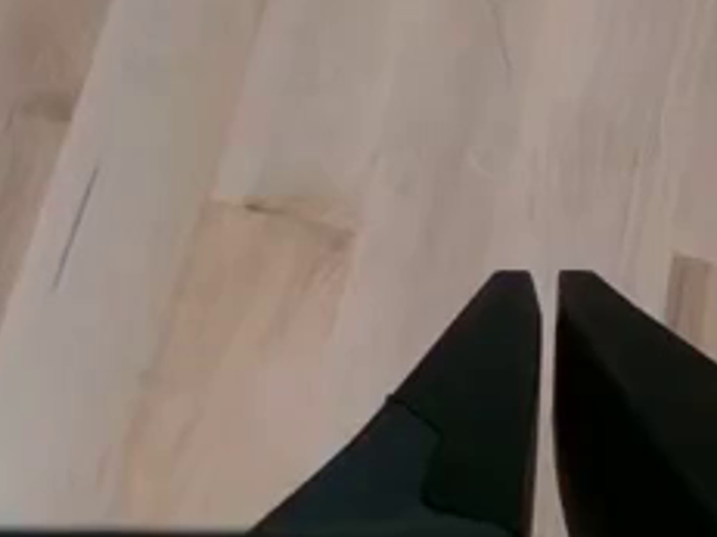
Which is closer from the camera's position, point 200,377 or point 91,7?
point 200,377

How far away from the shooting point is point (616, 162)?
0.922ft

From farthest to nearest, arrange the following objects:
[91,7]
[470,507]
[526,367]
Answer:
[91,7] > [526,367] > [470,507]

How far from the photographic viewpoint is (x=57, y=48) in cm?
30.5

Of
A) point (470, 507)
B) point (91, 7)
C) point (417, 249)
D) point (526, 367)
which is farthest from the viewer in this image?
point (91, 7)

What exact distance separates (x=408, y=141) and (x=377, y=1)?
0.148 ft

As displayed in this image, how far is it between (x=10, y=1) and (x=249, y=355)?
0.132m

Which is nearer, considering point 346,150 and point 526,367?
point 526,367

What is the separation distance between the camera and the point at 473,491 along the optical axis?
0.063 m

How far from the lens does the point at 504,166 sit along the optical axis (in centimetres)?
28.4

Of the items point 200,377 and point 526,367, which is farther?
point 200,377

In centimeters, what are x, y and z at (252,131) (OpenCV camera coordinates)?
(-3.0, -4.0, 29.4)

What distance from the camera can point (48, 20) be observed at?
30.7 centimetres

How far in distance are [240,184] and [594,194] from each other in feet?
0.330

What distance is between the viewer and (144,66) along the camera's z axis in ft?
0.988

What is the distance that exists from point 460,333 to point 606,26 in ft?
0.738

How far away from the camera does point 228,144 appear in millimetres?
294

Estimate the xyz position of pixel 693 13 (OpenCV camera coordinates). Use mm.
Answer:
(100, -76, 286)

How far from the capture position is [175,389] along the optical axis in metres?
0.284

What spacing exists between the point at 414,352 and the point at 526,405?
8.00 inches

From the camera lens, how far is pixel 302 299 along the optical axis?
28.4 centimetres

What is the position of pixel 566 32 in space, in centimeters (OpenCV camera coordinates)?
(6.2, -7.0, 28.9)
